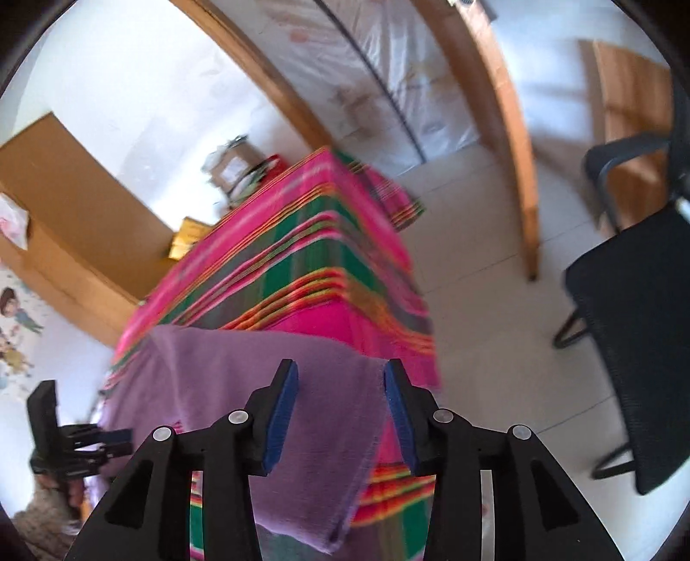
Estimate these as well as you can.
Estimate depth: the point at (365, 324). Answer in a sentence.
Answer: The depth is 17.1 centimetres.
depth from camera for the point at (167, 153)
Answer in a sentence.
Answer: The depth is 97.3 centimetres.
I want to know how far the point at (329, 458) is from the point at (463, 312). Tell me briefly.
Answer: Somewhere around 85.0 centimetres.
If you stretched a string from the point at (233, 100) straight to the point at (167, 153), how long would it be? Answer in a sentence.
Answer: I'd say 44.9 centimetres.
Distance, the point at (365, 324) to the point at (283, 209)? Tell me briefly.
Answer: 20.1 centimetres or so.
